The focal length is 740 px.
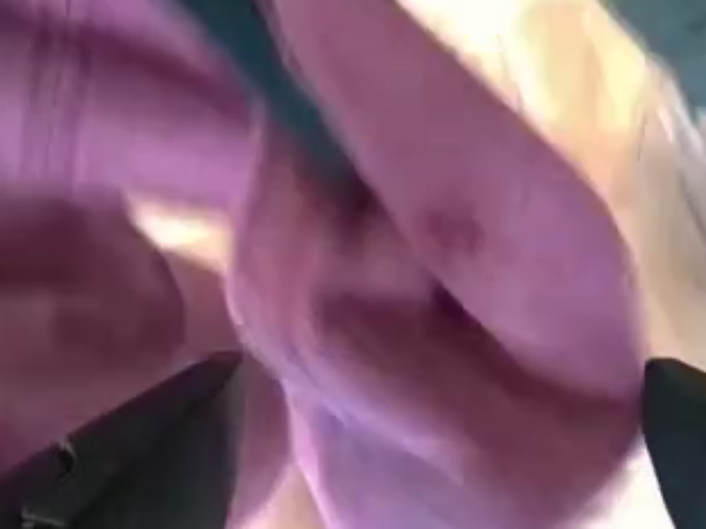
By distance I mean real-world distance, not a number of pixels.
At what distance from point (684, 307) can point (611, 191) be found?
6.1 cm

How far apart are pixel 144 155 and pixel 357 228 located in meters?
0.042

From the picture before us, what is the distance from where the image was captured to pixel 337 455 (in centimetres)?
10.7

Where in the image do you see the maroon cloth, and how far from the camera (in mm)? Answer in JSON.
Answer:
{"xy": [414, 284], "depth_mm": 102}

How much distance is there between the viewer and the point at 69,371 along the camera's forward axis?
19.3 cm

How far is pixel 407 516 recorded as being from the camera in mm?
107

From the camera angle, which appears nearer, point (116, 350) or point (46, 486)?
point (46, 486)

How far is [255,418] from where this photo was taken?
27.8 cm

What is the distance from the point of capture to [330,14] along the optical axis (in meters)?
0.088

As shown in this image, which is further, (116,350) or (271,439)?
(271,439)

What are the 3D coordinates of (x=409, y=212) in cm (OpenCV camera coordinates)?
(0.7, -0.7, 9.5)

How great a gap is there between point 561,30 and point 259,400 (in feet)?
0.757

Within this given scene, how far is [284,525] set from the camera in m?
0.300

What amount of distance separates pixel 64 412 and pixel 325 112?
12.9cm

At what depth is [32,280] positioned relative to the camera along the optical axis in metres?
0.201

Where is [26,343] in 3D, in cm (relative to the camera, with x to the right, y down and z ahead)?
(-8.2, 2.0, 19.0)

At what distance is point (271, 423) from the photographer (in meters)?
0.289

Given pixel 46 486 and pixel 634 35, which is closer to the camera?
pixel 46 486
